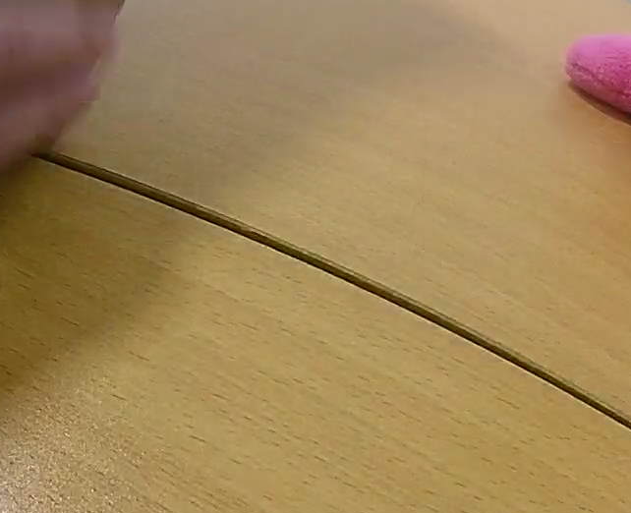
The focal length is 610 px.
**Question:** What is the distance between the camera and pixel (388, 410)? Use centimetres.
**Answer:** 14.1 cm

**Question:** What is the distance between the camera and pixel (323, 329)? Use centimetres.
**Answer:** 15.5 cm

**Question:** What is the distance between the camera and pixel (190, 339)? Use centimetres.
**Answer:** 14.4 cm

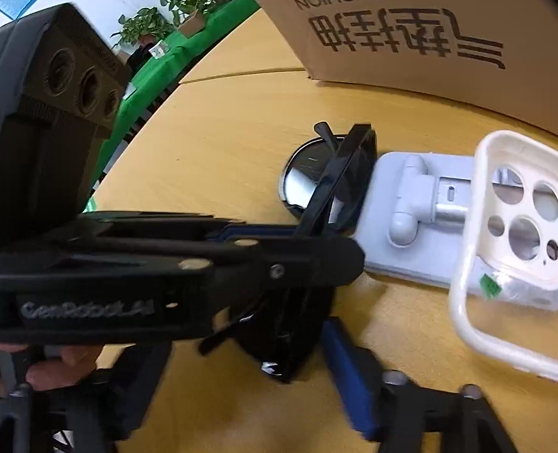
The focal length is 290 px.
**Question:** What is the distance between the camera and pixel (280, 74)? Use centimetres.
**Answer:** 28.0 cm

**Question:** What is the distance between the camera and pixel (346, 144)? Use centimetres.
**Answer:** 13.6 cm

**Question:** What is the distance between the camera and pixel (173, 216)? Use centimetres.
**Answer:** 12.6 cm

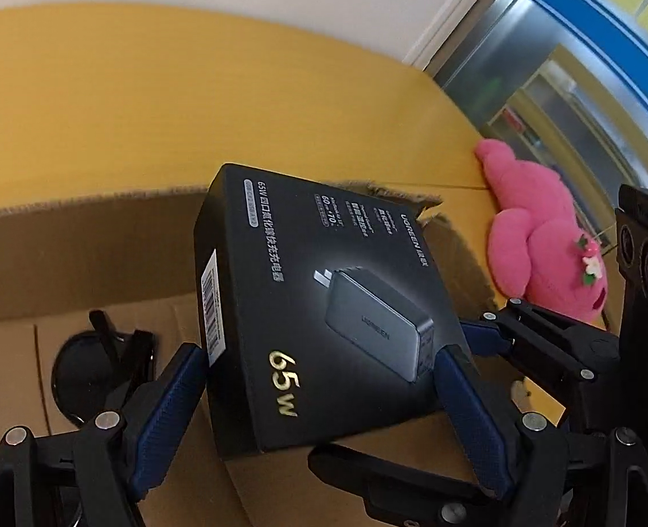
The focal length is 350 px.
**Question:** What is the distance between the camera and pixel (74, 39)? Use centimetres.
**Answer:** 25.7 cm

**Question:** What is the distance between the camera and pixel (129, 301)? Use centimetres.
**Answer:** 16.5 cm

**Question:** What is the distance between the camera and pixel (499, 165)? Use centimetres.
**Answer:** 50.1 cm

